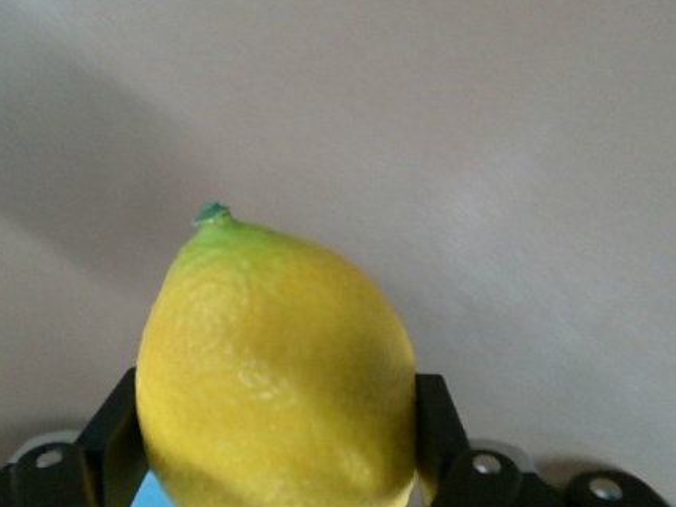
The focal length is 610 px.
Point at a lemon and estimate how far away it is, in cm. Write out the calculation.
Location: (275, 364)
Edges: (136, 380), (413, 380)
Size in the image = 413 − 136 = 277 px
Real size ≈ 6.4 cm
Depth = focal length × real size / size in the image = 610 × 6.4 / 277 = 14.1 cm
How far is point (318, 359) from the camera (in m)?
0.13
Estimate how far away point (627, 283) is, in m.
0.31
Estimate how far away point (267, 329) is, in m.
0.13
